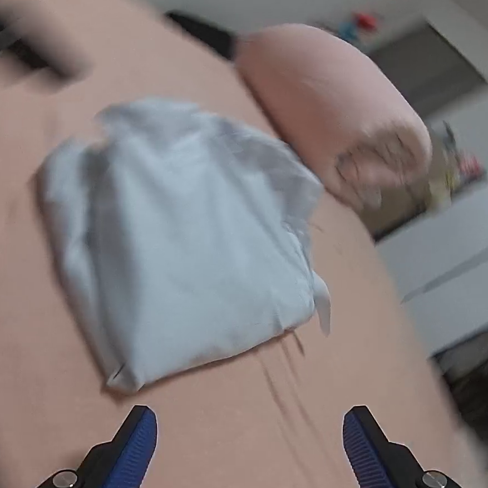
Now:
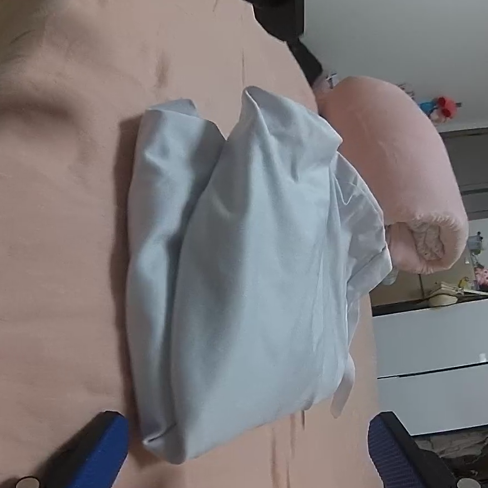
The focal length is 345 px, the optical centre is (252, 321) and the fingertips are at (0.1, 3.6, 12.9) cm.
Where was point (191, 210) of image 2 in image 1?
[95, 211]
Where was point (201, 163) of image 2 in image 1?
[93, 176]
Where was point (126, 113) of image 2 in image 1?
[30, 171]
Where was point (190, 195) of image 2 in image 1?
[90, 202]
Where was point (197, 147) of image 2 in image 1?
[86, 167]
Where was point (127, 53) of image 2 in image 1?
[16, 129]
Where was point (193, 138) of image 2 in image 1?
[80, 163]
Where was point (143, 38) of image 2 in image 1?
[27, 111]
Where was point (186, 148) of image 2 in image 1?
[77, 172]
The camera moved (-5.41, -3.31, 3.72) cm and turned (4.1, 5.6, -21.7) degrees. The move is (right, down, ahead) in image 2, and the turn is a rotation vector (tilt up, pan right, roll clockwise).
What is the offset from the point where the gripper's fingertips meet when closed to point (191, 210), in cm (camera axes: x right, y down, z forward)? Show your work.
Match in image 1: (95, 211)
Lens distortion: too large to triangulate
Depth: about 13.4 cm
Right of the camera: about -2.5 cm
Down from the camera: about -4.5 cm
Offset = (right, down, depth) - fingertips = (-2.5, -4.5, 13.4) - (0.1, 3.6, 12.9) = (-2.6, -8.1, 0.5) cm
Is that point where the fingertips would close? no
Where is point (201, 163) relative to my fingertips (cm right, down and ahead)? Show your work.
Match in image 1: (93, 176)
Lens distortion: too large to triangulate
Depth: about 13.9 cm
Right of the camera: about -2.2 cm
Down from the camera: about -6.9 cm
Offset = (right, down, depth) - fingertips = (-2.2, -6.9, 13.9) - (0.1, 3.6, 12.9) = (-2.3, -10.5, 1.0) cm
Is that point where the fingertips would close? no
